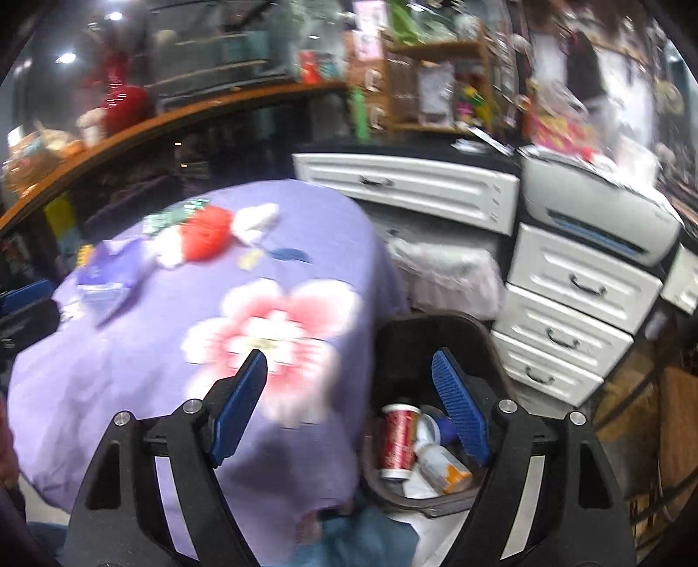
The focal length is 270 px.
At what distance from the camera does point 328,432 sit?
6.82 inches

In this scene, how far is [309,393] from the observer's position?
0.17 metres

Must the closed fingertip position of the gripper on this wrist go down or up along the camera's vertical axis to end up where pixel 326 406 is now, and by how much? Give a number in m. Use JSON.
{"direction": "down", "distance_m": 0.051}

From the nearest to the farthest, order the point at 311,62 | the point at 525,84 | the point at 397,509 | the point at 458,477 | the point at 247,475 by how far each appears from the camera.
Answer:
the point at 247,475 → the point at 397,509 → the point at 458,477 → the point at 525,84 → the point at 311,62

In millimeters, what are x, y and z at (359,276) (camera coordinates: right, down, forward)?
(9, -5, 261)

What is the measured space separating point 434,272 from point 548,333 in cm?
39.2

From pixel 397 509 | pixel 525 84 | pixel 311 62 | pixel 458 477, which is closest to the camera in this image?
pixel 397 509

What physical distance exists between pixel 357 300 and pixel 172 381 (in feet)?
0.58

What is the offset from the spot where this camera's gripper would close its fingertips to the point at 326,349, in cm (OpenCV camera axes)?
(-1.8, 1.4, 6.4)

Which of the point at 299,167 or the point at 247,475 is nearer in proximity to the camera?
the point at 247,475

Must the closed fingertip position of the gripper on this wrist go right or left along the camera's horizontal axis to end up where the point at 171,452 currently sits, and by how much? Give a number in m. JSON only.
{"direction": "left", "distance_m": 0.049}

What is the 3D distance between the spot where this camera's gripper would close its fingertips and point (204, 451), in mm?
85

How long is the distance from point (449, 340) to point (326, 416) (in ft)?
1.11

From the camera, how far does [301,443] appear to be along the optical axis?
0.506 feet

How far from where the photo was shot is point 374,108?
0.89 metres

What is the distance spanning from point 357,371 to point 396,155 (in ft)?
2.10

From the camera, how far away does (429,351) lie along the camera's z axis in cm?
47.9

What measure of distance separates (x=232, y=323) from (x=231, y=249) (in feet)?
0.51

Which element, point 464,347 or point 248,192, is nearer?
point 464,347

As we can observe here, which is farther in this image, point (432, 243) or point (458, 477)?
point (432, 243)

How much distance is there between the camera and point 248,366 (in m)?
0.10

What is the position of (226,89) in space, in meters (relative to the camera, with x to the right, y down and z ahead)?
(-0.442, -0.692, 0.705)

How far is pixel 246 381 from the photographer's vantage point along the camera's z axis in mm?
93

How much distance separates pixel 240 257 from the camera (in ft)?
1.05

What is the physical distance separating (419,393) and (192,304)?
0.51 m

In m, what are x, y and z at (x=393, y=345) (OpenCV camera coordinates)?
(0.078, 0.113, 0.462)

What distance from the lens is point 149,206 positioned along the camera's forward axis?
1.38m
